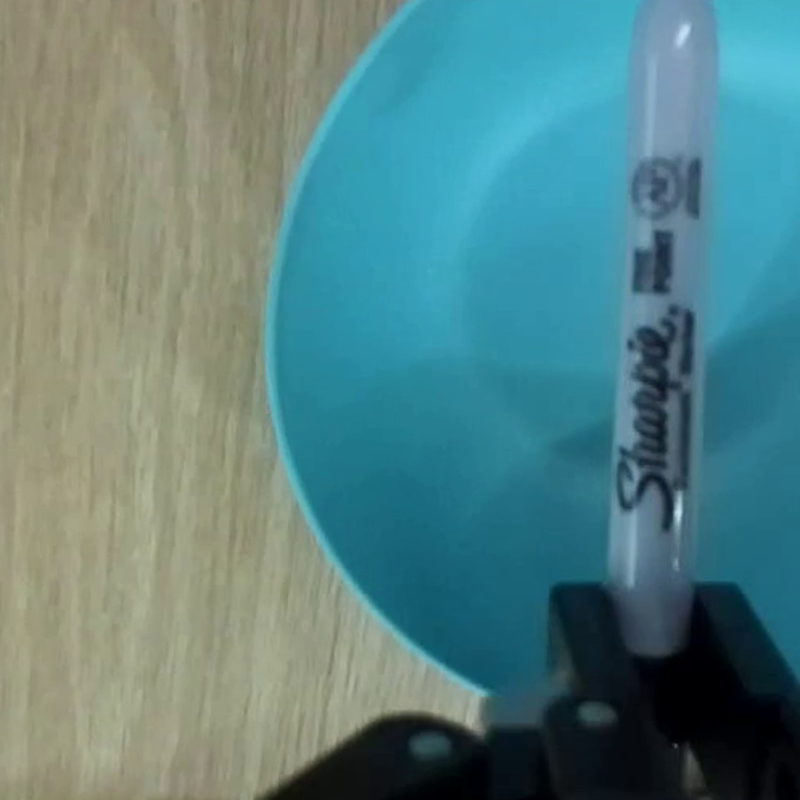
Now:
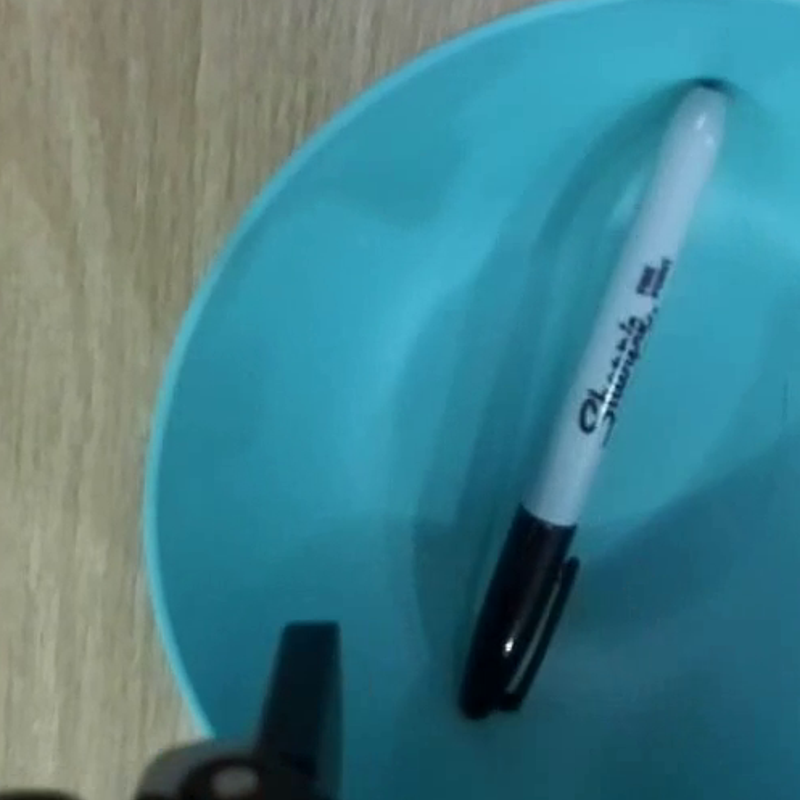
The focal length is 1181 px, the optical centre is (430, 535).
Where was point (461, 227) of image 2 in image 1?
[529, 87]
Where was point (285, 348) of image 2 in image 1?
[377, 192]
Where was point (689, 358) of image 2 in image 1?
[731, 212]
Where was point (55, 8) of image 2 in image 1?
out of view
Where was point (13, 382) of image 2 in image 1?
[120, 232]
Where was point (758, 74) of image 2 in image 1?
out of view
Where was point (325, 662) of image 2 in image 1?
on the gripper
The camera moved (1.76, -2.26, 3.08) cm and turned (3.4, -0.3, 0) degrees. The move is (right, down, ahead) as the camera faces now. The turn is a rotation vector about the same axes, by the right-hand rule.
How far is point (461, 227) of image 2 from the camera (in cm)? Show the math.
Same point in image 1: (529, 87)
Lens distortion: small
Corrected for the turn = (529, 87) rotated by (-3.4, 0.3, 0) degrees = (533, 165)
Parallax in x = 533 - 461 = 72 px
Pixels from centre = 533 - 430 = 103 px
Depth = (focal length * move right - pixels from centre * move ahead) / parallax = (1181 * 1.76 - 103 * 3.08) / 72 = (2078.56 - 317.24) / 72 = 1761.32 / 72 = 24.5 cm
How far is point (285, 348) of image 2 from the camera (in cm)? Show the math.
Same point in image 1: (377, 192)
Lens distortion: small
Corrected for the turn = (377, 192) rotated by (-3.4, 0.3, 0) degrees = (384, 267)
Parallax in x = 384 - 285 = 99 px
Pixels from centre = 384 - 430 = -46 px
Depth = (focal length * move right - pixels from centre * move ahead) / parallax = (1181 * 1.76 - (-46) * 3.08) / 99 = (2078.56 - (-141.68)) / 99 = 2220.24 / 99 = 22.4 cm
